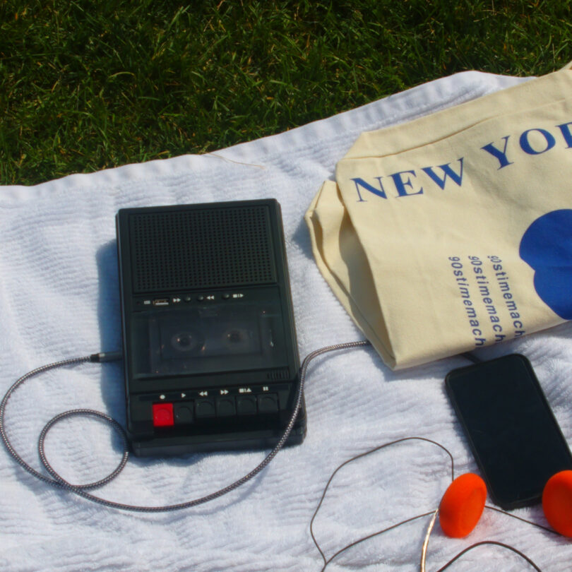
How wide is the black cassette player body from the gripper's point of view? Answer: 0.148 m
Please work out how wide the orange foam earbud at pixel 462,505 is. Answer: 0.052 m
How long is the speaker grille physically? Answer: 0.123 m
